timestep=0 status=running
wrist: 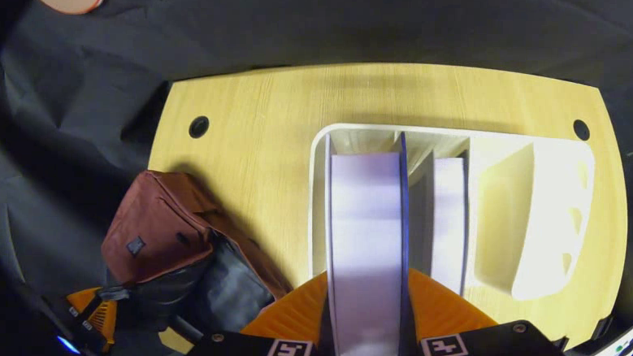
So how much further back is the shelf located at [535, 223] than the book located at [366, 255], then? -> 3.9 inches
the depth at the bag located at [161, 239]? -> 15.4 inches
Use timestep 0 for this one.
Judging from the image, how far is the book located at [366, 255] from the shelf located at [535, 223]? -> 9.7 inches
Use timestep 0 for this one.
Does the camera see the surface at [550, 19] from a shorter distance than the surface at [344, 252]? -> no
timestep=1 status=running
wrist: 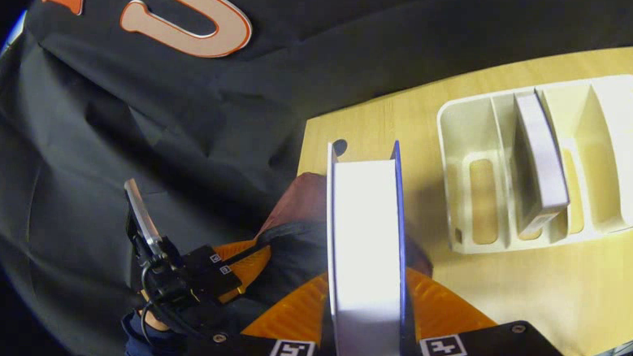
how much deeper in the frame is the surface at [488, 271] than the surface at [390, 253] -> 9.8 inches
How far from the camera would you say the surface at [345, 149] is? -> 27.0 inches
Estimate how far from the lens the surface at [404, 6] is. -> 12.1 inches
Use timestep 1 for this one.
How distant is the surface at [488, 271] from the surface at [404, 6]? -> 20.7 inches
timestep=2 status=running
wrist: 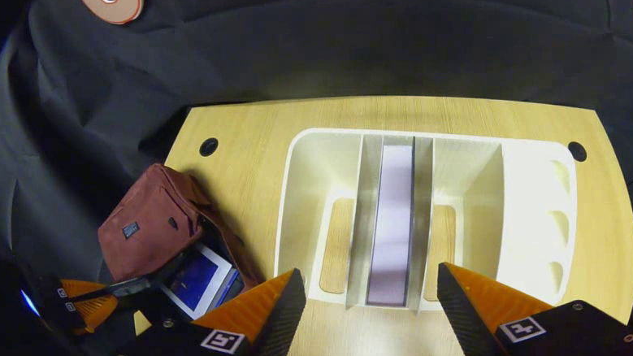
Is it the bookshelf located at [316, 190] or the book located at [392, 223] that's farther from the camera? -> the bookshelf
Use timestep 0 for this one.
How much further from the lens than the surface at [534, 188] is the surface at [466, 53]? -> 4.5 inches
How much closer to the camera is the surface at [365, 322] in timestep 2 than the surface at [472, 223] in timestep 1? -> 2.9 inches
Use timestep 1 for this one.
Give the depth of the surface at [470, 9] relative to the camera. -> 11.1 inches
